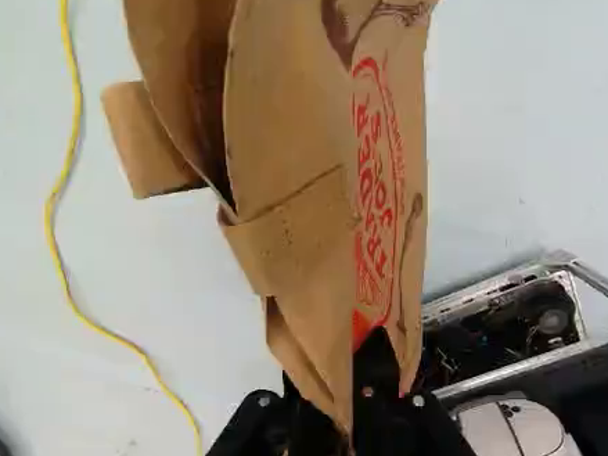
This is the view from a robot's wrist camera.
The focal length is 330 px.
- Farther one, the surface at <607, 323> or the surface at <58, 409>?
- the surface at <58, 409>
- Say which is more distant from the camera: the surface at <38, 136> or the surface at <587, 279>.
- the surface at <38, 136>
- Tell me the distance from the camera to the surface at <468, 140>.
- approximately 0.625 metres
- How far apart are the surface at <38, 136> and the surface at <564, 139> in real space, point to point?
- approximately 1.046 metres
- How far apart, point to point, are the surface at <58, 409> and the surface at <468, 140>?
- approximately 1.307 metres
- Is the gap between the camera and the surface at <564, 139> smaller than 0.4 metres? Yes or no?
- no
